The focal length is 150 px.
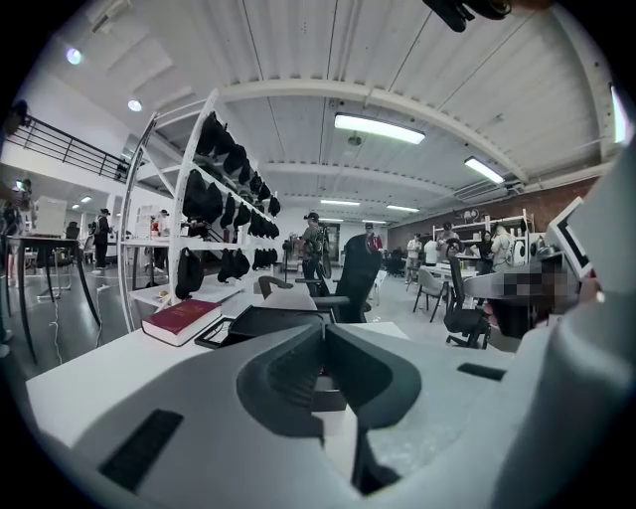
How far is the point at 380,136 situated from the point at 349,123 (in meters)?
0.878

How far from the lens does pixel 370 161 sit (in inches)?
105.10

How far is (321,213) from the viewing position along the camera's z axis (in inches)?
182.83

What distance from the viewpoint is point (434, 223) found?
4.097 metres

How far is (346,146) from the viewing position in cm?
229.9

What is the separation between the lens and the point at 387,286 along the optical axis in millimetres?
3867

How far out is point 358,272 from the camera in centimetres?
110.6

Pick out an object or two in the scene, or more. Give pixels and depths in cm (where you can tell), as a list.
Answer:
- red book [181, 319]
- box lid [274, 321]: 33.7 cm

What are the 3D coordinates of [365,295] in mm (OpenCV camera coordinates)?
(302, 299, 958)

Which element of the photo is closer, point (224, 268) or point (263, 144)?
point (224, 268)

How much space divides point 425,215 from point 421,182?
5.409 ft

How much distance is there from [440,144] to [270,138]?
9.263ft

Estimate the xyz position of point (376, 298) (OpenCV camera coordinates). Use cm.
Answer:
(107.2, 91.3, 269.9)

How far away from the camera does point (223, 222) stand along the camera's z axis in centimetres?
93.4

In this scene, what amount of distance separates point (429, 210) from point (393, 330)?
17.500ft

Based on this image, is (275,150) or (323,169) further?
(323,169)

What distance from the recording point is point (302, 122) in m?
1.764

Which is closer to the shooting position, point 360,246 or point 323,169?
point 360,246
